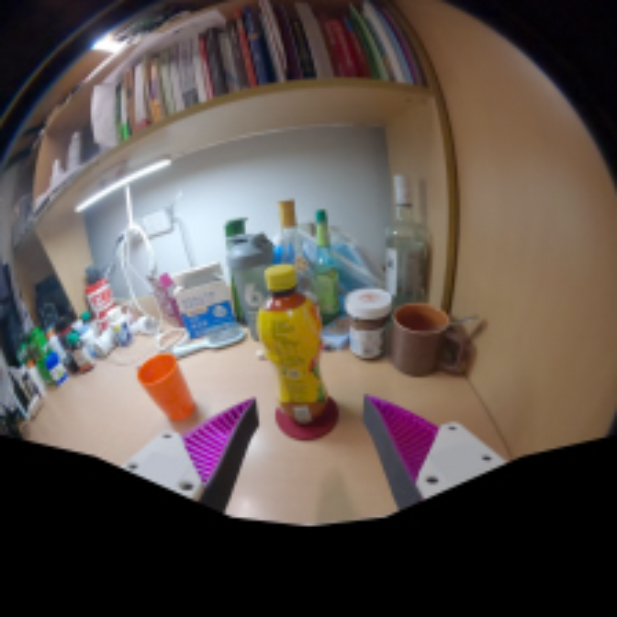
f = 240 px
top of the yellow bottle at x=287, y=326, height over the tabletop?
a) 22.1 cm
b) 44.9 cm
a
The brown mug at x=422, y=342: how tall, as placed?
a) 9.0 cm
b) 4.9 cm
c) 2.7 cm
a
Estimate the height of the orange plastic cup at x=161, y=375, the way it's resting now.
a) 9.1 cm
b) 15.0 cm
a
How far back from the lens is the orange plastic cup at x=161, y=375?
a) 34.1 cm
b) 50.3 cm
a
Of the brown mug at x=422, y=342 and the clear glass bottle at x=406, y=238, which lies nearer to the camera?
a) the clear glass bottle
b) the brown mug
b
